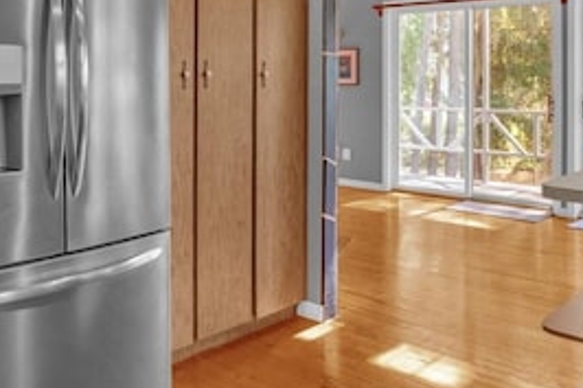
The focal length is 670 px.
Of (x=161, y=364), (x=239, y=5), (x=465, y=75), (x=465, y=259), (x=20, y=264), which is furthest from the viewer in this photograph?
(x=465, y=75)

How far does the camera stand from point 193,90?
288 cm

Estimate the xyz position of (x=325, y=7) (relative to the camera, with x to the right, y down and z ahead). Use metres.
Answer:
(0.17, -0.98, 3.46)

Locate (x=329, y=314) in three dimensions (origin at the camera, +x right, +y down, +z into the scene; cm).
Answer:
(18, 60, 369)

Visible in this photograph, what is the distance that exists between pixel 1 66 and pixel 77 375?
3.28ft

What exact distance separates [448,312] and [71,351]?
7.65ft

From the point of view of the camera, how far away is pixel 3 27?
1.84 metres

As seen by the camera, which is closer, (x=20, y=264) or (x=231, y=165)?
(x=20, y=264)

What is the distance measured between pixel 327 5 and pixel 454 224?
3110 millimetres

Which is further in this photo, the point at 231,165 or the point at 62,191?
the point at 231,165

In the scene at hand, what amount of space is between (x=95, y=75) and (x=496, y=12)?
5.53m

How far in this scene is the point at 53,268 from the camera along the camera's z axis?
2.06 metres

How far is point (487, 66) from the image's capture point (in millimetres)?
6989

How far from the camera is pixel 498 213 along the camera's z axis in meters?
6.54

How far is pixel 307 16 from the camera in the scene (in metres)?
3.48

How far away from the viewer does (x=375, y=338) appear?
3480 mm

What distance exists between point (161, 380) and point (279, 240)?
1.13m

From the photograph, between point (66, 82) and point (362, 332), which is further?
point (362, 332)

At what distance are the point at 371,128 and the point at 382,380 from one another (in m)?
5.00

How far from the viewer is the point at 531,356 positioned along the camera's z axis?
3.37 m

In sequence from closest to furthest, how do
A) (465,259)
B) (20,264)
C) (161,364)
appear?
(20,264) → (161,364) → (465,259)

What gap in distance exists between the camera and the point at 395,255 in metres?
5.05

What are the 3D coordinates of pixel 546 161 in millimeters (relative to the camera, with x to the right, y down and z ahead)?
(2395, -356, 6797)
